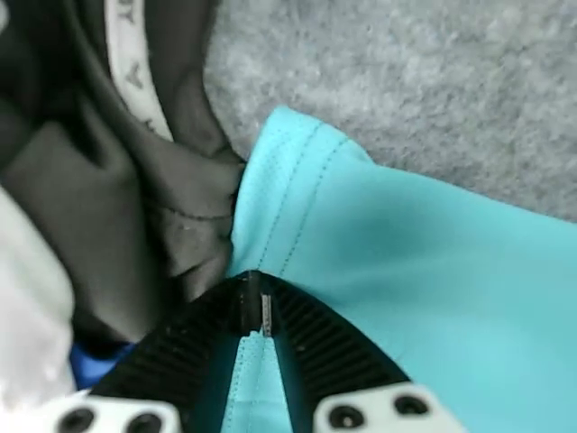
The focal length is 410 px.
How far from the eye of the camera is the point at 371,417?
72 millimetres

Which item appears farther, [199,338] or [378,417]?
[199,338]

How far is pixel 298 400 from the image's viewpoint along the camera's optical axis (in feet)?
0.274

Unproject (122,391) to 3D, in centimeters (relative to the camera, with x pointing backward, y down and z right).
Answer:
(-8.2, 3.6, -3.1)

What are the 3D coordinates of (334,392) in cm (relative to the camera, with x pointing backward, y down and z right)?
(-8.1, 3.6, 1.1)

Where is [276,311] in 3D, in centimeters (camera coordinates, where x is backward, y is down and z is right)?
(-11.0, 2.6, 0.0)

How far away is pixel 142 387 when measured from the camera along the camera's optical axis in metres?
0.083

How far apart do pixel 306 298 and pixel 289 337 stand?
0.65 inches

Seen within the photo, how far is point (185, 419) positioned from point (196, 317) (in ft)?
0.105

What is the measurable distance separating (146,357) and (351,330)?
47 mm

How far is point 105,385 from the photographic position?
84 mm

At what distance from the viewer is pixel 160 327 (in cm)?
10.1

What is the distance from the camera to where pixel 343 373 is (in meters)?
0.086

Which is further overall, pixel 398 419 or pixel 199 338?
pixel 199 338

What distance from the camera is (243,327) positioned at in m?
0.120

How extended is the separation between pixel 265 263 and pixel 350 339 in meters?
0.039

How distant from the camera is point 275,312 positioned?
4.34 inches

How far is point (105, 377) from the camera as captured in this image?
8.6cm
